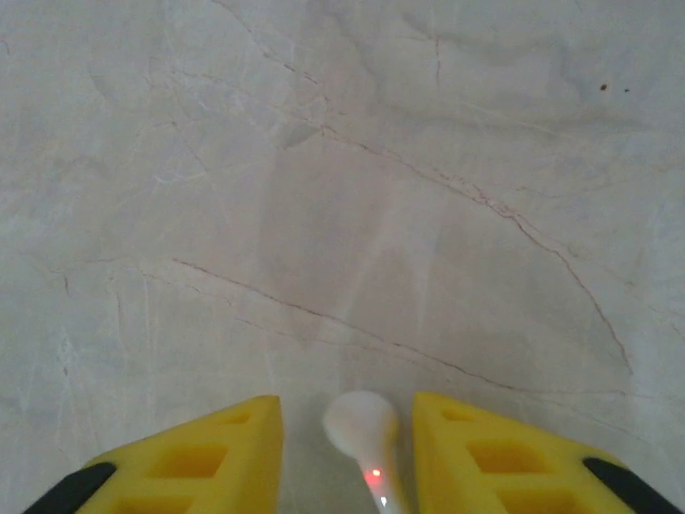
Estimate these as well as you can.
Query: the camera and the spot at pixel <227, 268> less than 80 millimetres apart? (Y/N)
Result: N
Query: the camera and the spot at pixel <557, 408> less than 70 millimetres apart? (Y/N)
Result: N
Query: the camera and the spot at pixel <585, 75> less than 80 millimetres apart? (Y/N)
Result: N
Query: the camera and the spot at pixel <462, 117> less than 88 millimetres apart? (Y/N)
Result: N
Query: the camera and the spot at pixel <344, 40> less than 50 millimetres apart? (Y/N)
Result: N
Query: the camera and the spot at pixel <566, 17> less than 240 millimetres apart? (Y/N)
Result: Y
